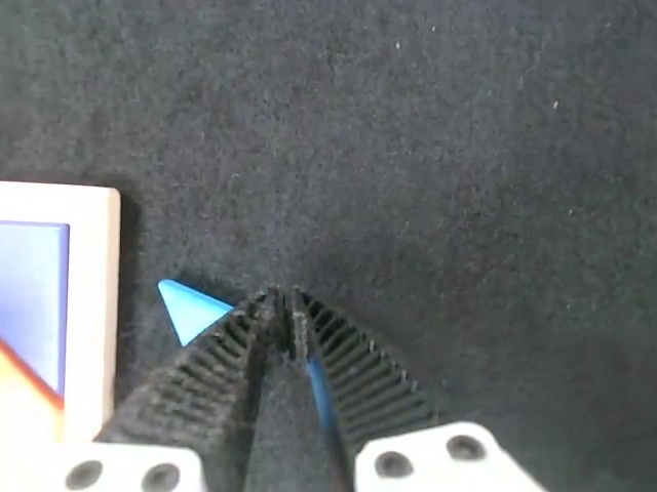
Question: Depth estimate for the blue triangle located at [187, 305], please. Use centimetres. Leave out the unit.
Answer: 12.7

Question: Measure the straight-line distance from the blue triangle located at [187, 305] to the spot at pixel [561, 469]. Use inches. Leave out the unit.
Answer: 4.7

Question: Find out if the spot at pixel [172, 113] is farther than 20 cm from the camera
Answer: Nope.

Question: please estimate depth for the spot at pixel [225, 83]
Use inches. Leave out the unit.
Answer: 5.2

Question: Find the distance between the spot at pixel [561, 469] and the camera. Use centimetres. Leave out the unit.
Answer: 14.0

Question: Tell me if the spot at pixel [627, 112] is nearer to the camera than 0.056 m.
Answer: Nope.

